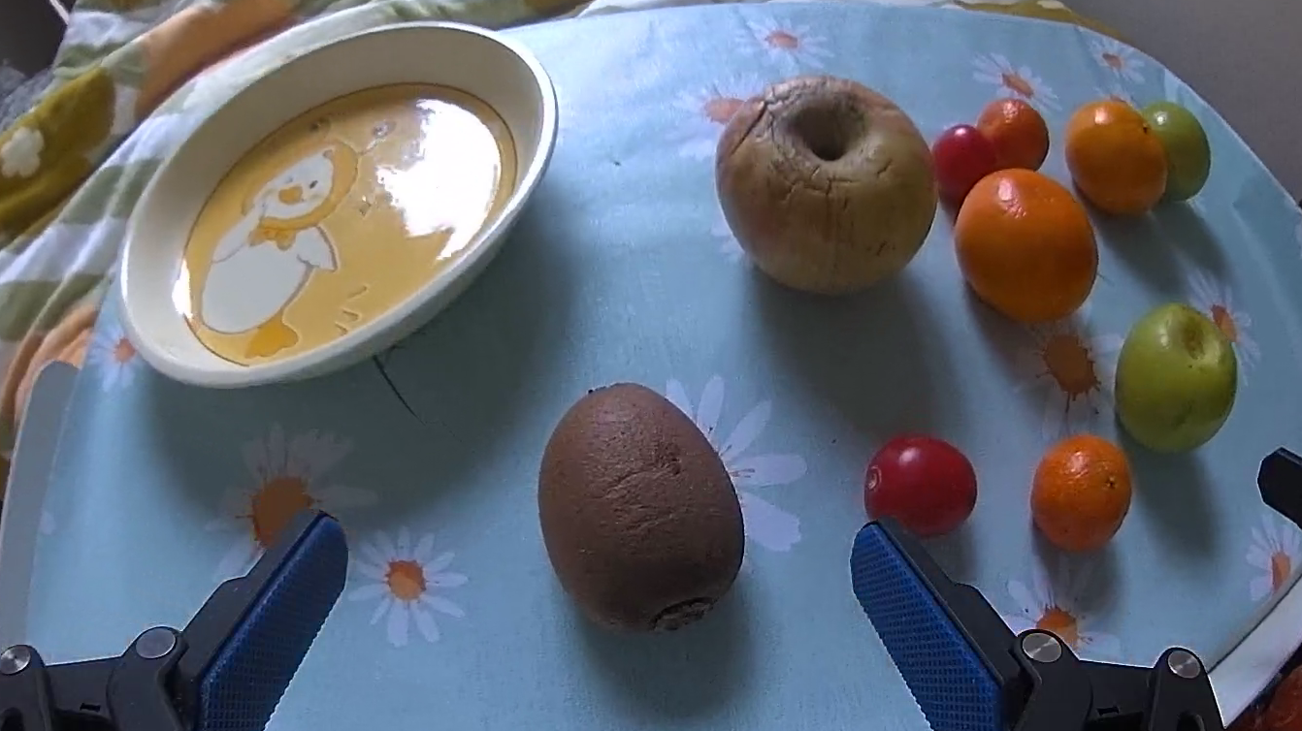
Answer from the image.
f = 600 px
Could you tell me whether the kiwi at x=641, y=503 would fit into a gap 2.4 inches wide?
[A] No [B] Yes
[B]
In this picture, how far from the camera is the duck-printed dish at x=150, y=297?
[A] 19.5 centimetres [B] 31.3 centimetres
[A]
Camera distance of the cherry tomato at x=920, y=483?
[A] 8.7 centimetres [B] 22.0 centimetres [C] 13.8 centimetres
[C]
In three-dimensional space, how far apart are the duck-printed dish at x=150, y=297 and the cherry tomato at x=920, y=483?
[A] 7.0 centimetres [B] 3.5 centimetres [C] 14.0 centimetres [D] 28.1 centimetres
[D]
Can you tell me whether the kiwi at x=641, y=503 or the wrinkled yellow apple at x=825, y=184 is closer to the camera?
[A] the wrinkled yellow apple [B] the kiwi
[B]
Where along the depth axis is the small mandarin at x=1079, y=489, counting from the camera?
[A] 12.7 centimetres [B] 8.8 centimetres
[A]
